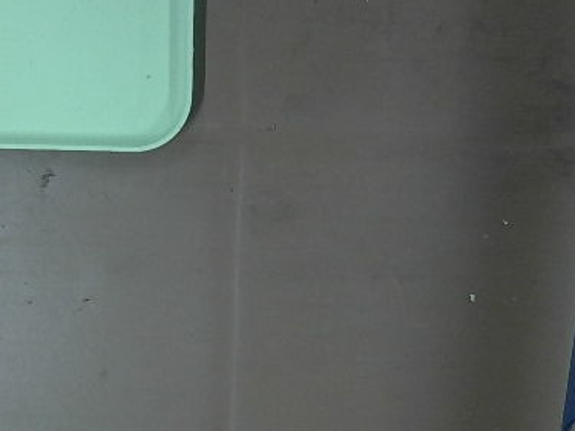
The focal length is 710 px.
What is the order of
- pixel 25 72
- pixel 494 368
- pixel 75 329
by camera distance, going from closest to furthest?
pixel 25 72, pixel 75 329, pixel 494 368

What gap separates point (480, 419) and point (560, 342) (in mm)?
73

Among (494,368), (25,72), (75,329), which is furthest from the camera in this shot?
(494,368)

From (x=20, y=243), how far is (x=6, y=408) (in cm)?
11.4

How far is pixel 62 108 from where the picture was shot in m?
0.429

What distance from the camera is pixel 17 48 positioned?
1.378 ft

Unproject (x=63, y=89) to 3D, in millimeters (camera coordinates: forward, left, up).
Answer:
(427, 136, 77)

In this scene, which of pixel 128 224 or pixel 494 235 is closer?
pixel 128 224

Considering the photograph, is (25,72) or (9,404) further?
(9,404)

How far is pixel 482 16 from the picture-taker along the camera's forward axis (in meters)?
0.452

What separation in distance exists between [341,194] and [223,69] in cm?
10.7

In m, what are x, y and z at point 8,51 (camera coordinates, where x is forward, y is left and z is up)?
(0.419, 0.167, 0.099)

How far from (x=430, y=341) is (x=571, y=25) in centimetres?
21.3

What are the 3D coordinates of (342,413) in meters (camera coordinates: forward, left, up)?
(0.482, -0.037, -0.134)

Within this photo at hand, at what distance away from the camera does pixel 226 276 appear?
458 millimetres

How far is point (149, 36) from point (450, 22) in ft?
0.595

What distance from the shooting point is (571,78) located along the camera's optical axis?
464 millimetres

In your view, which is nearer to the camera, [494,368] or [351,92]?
[351,92]

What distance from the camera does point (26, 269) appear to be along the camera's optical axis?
441mm

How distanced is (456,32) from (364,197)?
0.112 metres

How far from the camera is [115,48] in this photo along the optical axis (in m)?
0.428

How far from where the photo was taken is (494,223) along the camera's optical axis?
0.473 metres

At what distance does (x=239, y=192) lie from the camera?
0.451 meters
